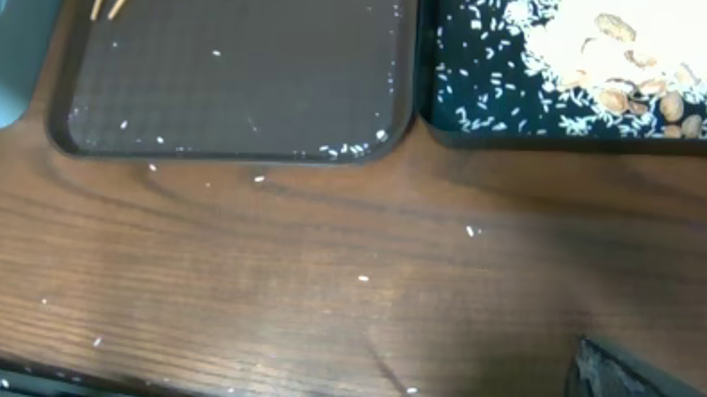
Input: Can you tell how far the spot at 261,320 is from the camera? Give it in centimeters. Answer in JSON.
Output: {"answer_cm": 38.6}
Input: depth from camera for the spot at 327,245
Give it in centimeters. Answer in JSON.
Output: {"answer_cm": 39.5}
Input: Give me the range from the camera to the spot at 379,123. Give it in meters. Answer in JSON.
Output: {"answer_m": 0.416}
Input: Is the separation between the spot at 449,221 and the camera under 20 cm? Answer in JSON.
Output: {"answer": false}
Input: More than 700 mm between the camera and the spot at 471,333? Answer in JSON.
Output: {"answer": false}
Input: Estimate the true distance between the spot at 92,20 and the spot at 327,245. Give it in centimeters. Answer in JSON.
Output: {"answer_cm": 30.1}
